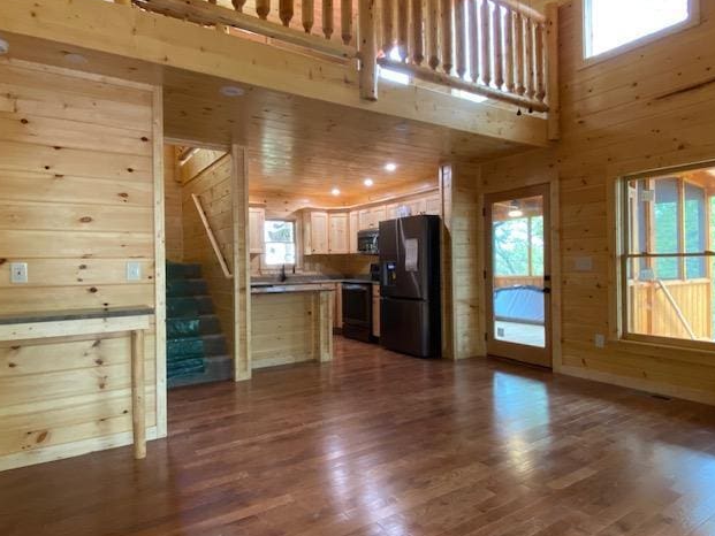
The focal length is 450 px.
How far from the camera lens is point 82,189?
9.35ft

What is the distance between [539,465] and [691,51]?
11.5ft

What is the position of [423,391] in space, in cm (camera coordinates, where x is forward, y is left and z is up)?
(404, -59, -111)

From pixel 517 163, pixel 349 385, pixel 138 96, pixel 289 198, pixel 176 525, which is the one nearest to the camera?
pixel 176 525

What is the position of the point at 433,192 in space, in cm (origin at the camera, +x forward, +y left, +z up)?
(629, -106, 106)

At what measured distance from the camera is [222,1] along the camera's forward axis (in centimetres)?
595

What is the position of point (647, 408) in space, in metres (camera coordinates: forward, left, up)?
(3.50, -2.26, -1.10)

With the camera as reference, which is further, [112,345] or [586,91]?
[586,91]

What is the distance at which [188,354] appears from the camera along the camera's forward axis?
4532 millimetres

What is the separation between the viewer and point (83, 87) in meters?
2.83

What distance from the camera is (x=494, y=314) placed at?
5398 mm

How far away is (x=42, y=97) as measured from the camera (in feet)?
8.91

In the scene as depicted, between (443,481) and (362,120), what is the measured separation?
2.71 metres

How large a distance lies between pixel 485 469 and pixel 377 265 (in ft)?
16.9

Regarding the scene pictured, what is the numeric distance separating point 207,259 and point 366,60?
3.22 metres

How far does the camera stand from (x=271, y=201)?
25.7 ft

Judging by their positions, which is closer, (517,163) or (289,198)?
(517,163)

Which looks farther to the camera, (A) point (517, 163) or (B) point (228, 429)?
(A) point (517, 163)

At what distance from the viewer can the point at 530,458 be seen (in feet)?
8.69

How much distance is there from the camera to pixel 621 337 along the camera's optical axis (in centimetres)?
417

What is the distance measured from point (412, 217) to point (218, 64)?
3250mm

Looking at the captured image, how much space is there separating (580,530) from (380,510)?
2.86 feet

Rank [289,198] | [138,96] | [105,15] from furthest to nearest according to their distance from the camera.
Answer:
[289,198]
[138,96]
[105,15]
